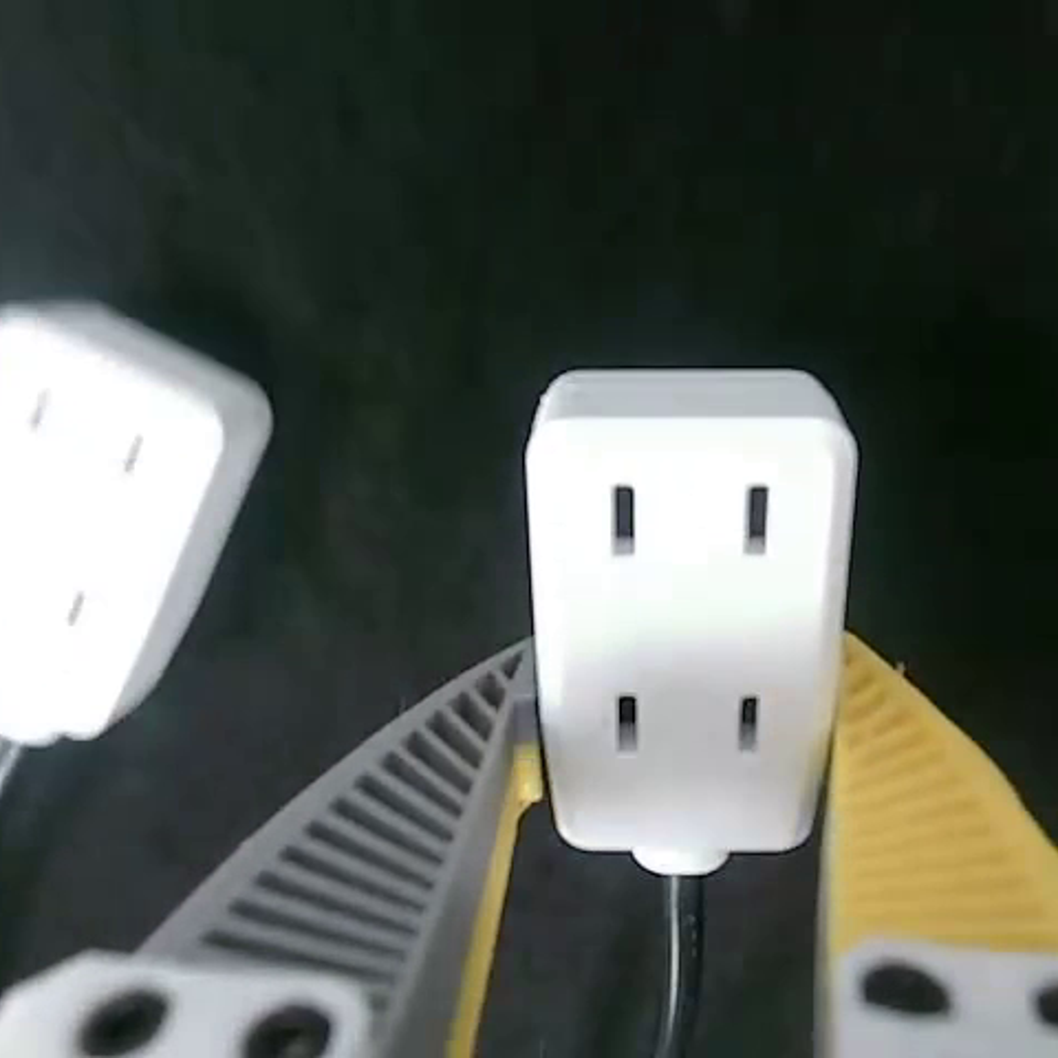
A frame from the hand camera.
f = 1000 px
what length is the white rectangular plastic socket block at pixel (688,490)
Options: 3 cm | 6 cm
6 cm
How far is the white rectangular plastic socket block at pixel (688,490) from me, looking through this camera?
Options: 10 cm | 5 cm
10 cm
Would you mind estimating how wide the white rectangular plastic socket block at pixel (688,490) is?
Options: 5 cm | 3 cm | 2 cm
3 cm
